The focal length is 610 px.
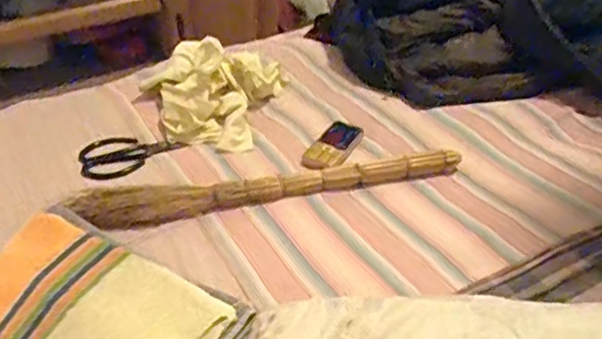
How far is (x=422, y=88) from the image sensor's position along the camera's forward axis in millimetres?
1112

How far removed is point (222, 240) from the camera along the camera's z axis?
2.714 feet

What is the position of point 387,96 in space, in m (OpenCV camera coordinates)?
(0.156, -0.132, 1.100)

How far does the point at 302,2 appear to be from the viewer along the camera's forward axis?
81.84 inches

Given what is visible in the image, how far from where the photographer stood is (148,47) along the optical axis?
1.711 metres

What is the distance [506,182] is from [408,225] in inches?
8.16

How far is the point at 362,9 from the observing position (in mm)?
1215

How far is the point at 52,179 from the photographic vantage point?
3.119ft

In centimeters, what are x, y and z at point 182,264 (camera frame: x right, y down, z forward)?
(-15.4, 12.3, 79.0)

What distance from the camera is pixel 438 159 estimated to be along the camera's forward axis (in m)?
0.911

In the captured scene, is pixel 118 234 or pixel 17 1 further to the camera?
pixel 17 1

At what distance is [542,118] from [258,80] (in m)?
0.501

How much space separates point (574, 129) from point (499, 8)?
27.9cm

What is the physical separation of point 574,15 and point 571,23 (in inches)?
0.49

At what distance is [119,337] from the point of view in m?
0.691

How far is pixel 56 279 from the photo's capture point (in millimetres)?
745

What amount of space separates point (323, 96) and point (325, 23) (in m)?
0.237

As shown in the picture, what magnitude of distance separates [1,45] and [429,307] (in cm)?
146.4

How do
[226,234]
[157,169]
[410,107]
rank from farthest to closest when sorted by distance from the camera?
[410,107]
[157,169]
[226,234]

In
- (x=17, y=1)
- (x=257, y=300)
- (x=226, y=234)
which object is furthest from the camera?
(x=17, y=1)

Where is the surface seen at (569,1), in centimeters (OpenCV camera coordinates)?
(43.4, -27.1, 97.9)

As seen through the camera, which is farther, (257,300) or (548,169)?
(548,169)

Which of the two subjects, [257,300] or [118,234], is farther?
[118,234]
